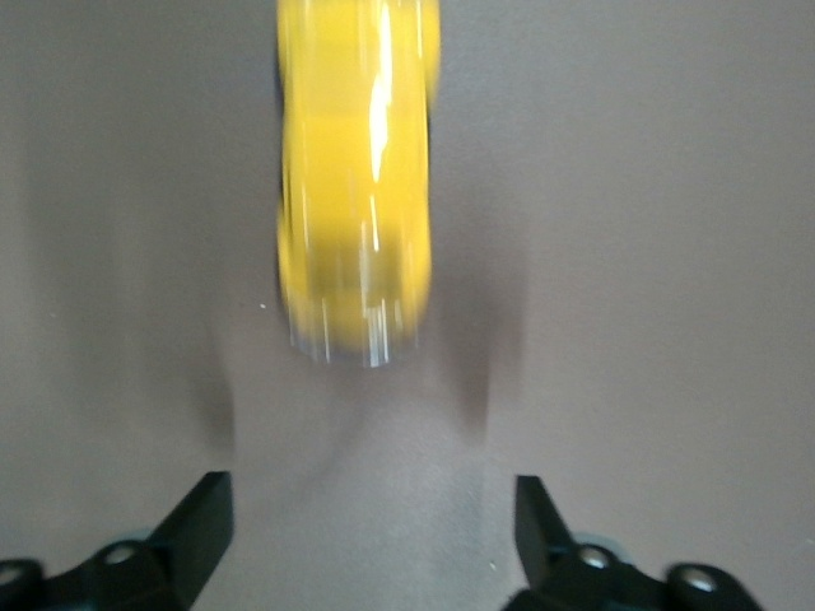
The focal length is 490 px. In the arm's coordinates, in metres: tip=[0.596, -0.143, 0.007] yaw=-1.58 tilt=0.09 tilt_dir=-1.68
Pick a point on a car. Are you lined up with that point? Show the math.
Car: pixel (358, 60)
Going straight down, the gripper lands at: (377, 474)
Error right in the picture: about -0.004 m
Error up in the picture: about 0.128 m
Picture right, in the arm's axes = (cos(yaw), sin(yaw)) = (cos(-1.58), sin(-1.58)) = (-0.009, -1.000)
Picture up, in the arm's axes = (-sin(yaw), cos(yaw)) = (1.000, -0.009)
Move = error right * picture right + error up * picture up = -0.004 * (-0.009, -1.000) + 0.128 * (1.000, -0.009) = (0.128, 0.003) m
New position = tip + move = (0.596, -0.143) + (0.128, 0.003) = (0.724, -0.140) m
Distance to move = sqrt(0.128^2 + 0.003^2) = 0.128 m
Lined up (within 0.02 m)? 0.128 >= 0.02, so no
